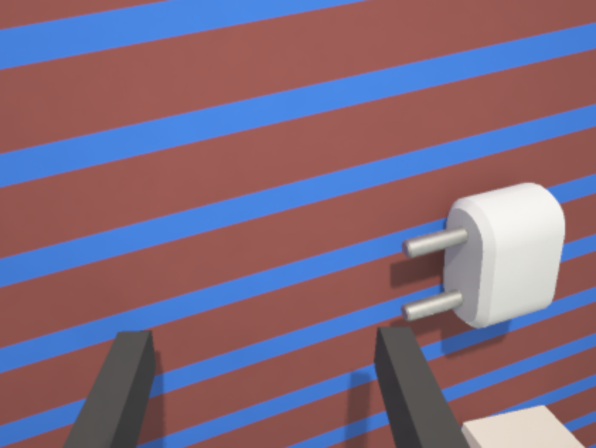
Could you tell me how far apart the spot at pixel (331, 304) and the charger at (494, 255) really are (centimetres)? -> Roughly 4.1 cm.
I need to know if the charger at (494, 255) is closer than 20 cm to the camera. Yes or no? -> Yes.
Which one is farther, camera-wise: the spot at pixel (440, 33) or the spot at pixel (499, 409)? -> The spot at pixel (499, 409).
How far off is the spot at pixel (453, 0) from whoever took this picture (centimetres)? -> Roughly 10.1 cm.
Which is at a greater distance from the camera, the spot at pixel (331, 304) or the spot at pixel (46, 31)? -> The spot at pixel (331, 304).
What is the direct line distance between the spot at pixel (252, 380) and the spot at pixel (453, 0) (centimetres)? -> Roughly 10.4 cm.
